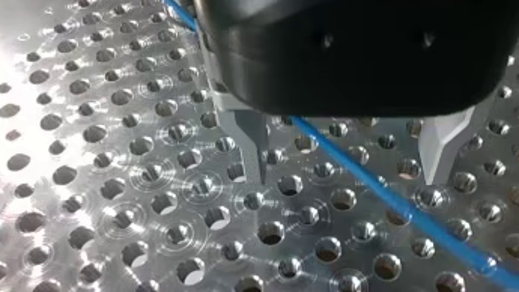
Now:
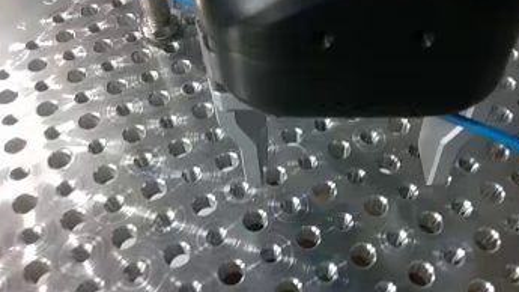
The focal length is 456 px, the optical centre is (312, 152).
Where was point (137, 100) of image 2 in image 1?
[167, 76]
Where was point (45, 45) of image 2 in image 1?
[73, 28]
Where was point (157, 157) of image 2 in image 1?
[190, 128]
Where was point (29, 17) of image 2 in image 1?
[55, 2]
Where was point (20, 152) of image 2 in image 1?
[56, 128]
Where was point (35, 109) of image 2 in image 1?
[67, 87]
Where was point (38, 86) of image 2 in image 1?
[68, 66]
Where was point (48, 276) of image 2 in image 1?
[93, 241]
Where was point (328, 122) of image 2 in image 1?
hidden
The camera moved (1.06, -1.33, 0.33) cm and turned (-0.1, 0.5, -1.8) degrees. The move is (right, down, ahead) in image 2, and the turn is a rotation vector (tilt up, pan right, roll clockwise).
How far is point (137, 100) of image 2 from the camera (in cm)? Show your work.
In image 1: (167, 76)
Lens distortion: small
With the camera's turn undone = (167, 76) rotated by (0.1, -0.5, 1.8) degrees = (165, 70)
Parallax in y = 70 - 100 = -30 px
Pixels from centre = 70 - 152 = -82 px
Depth = (focal length * move down - pixels from centre * move ahead) / parallax = (456 * (-1.33) - (-82) * 0.33) / (-30) = (-606.48 - (-27.06)) / (-30) = -579.42 / (-30) = 19.3 cm
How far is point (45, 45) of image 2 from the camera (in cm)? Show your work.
In image 1: (73, 28)
Lens distortion: small
With the camera's turn undone = (73, 28) rotated by (0.1, -0.5, 1.8) degrees = (72, 19)
Parallax in x = 72 - 45 = 27 px
Pixels from centre = 72 - 312 = -240 px
Depth = (focal length * move right - pixels from centre * move ahead) / parallax = (456 * 1.06 - (-240) * 0.33) / 27 = (483.36 - (-79.2)) / 27 = 562.56 / 27 = 20.8 cm
